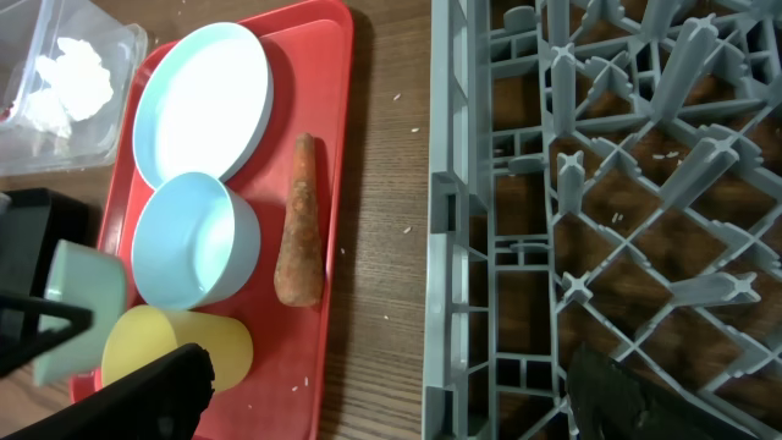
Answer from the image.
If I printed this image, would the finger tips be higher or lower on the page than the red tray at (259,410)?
Higher.
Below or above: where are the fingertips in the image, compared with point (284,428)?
Above.
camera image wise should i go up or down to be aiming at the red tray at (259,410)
Down.
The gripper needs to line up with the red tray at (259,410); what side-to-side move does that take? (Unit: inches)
4.0 inches left.
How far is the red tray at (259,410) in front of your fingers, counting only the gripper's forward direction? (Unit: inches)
Roughly 5.9 inches.
